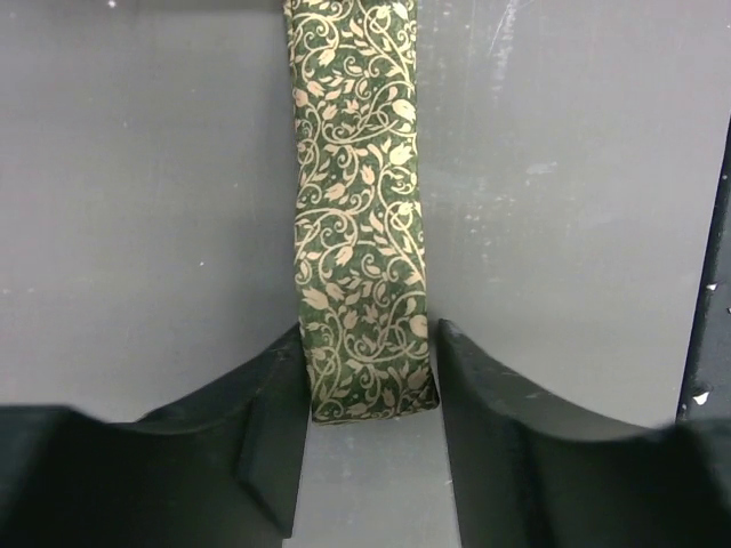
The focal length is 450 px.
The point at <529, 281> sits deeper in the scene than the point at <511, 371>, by 4.9 cm.
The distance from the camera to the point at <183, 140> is 14.1 cm.
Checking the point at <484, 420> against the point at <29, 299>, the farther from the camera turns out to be the point at <29, 299>.
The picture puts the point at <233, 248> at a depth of 14.8 cm.
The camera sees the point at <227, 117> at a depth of 14.0 cm.
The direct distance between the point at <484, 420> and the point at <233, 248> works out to 10.0 cm.
